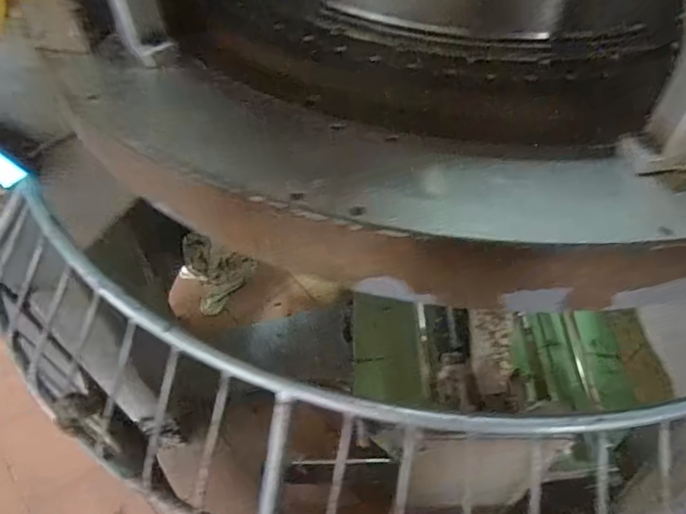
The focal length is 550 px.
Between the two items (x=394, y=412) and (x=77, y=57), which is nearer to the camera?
(x=394, y=412)

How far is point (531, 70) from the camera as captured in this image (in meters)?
0.56

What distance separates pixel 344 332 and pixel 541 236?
129.6 centimetres

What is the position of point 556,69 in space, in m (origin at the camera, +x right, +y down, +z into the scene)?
(0.229, -0.199, 0.583)

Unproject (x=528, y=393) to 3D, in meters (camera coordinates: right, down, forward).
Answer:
(0.288, 0.211, 0.814)

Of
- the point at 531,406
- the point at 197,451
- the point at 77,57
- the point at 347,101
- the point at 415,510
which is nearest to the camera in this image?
the point at 347,101

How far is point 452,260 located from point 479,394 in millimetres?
364

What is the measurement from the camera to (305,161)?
0.52 m

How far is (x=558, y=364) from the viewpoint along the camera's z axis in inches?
51.64

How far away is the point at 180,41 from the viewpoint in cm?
62.6

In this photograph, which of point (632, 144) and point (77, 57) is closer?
point (632, 144)

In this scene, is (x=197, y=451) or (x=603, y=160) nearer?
(x=603, y=160)

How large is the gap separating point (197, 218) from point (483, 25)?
401mm

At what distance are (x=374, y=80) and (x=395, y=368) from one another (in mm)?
1027

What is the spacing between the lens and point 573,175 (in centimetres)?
49.1

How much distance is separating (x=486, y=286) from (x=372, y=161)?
15.7 cm

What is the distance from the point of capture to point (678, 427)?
29.30 inches

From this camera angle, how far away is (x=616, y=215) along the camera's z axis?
45.6 cm

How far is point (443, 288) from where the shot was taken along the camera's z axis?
508 millimetres

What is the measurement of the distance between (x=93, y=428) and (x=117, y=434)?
41 millimetres

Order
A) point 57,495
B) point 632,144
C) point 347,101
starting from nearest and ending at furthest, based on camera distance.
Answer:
1. point 632,144
2. point 347,101
3. point 57,495

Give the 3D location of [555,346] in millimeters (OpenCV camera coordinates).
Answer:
(552, 233, 1368)

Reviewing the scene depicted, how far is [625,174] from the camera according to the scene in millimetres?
484
